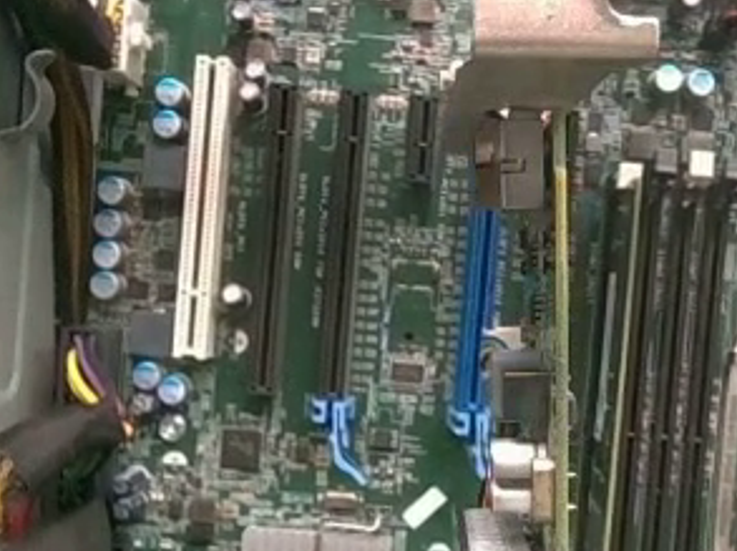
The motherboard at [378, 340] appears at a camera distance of 29.5 centimetres.
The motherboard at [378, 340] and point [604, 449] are 7.4 centimetres apart.
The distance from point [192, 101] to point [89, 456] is 10.6 centimetres.
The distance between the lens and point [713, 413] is 28.9 centimetres.
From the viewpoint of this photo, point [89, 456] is 25.9 centimetres away.
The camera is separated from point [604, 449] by 28.5 centimetres.
